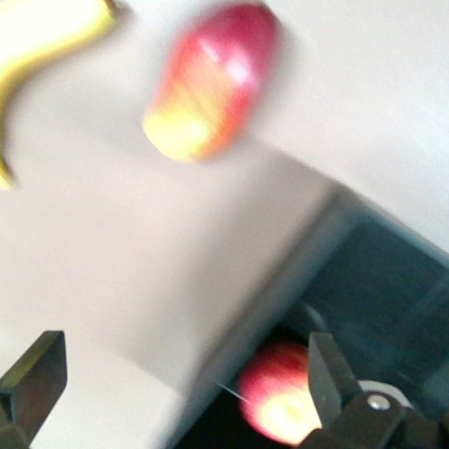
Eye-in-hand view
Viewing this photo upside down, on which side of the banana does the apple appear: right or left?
left

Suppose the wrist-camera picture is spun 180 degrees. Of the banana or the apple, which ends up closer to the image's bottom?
the banana

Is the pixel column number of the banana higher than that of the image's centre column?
no

